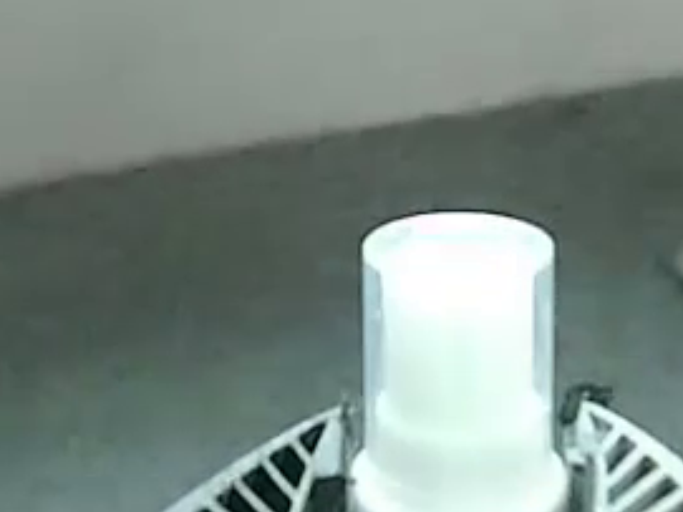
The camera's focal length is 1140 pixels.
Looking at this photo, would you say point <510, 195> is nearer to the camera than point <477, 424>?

nope

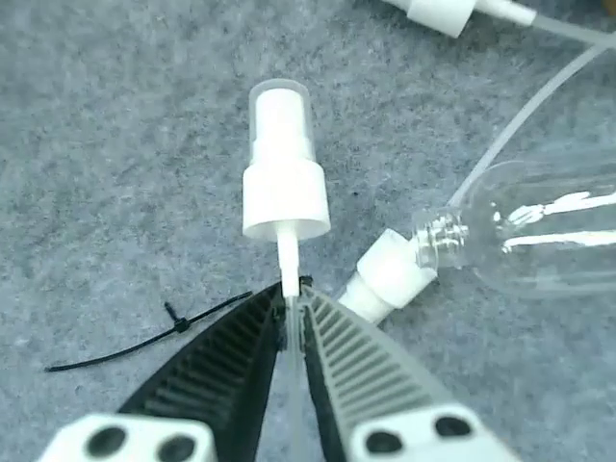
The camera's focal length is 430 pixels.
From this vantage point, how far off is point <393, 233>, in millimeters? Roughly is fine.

149 millimeters

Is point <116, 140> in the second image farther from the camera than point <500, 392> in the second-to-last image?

yep

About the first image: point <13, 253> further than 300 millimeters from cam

yep

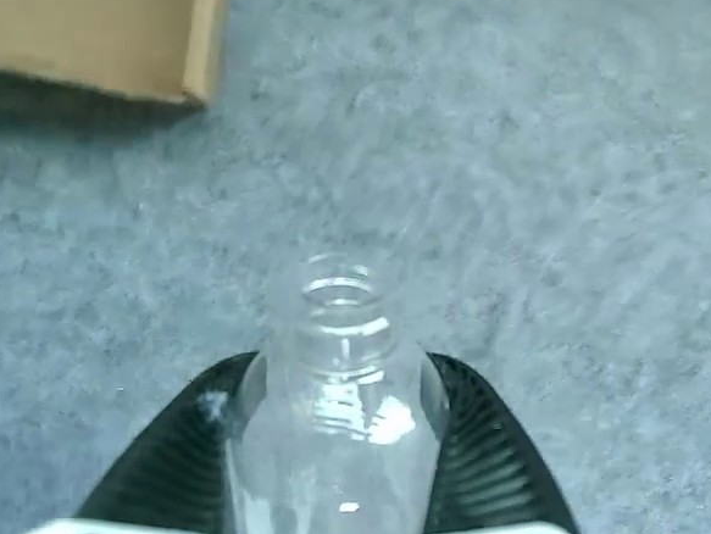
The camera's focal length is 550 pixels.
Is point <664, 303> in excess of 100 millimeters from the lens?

yep

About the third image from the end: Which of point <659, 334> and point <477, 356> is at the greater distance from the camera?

point <659, 334>

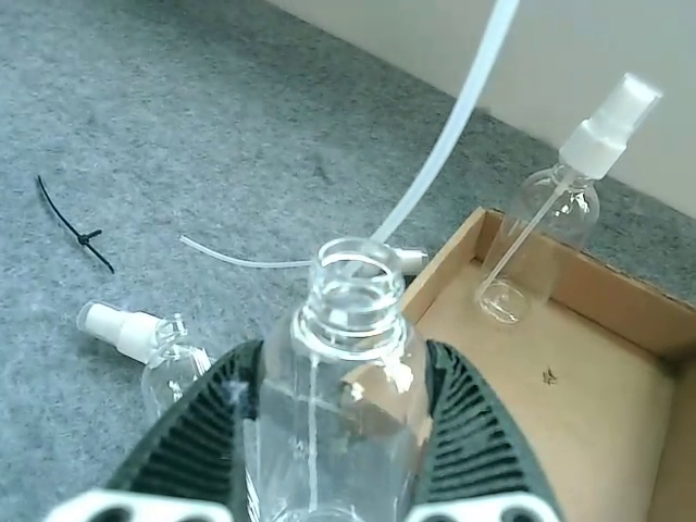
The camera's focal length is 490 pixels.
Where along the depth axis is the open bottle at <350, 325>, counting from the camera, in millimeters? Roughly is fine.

104 millimeters

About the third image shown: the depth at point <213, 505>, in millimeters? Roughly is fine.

87 millimeters

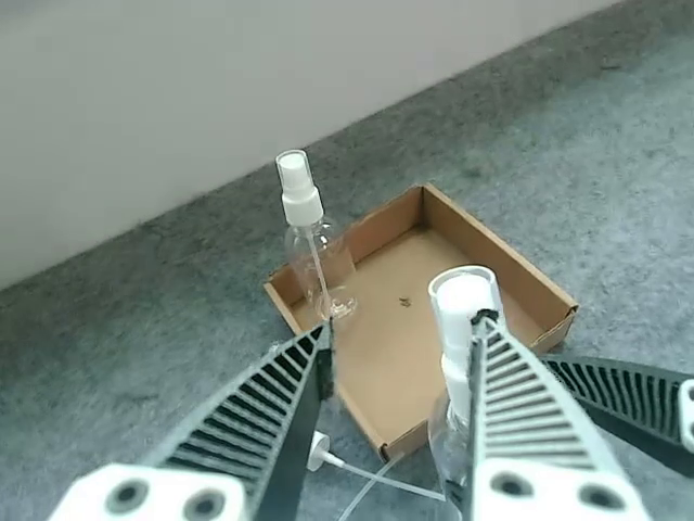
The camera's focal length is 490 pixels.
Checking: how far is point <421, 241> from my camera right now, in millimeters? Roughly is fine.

410 millimeters

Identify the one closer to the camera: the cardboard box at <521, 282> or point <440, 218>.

the cardboard box at <521, 282>

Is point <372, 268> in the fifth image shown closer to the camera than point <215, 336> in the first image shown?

yep

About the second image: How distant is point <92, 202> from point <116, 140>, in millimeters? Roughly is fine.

29 millimeters

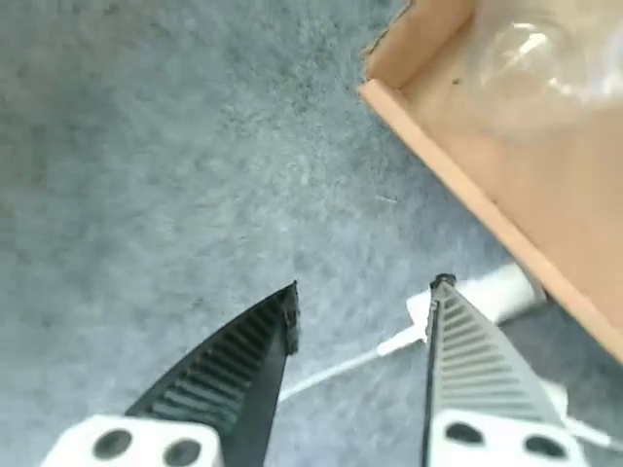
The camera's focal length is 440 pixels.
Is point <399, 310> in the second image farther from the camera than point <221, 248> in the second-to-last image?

nope

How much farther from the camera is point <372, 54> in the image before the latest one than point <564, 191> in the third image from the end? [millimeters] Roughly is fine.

256 millimeters

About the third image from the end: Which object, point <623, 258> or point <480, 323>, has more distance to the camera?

point <623, 258>

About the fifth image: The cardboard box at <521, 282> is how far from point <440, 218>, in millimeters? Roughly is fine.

86 millimeters

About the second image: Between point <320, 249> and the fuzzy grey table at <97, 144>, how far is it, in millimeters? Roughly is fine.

95 millimeters

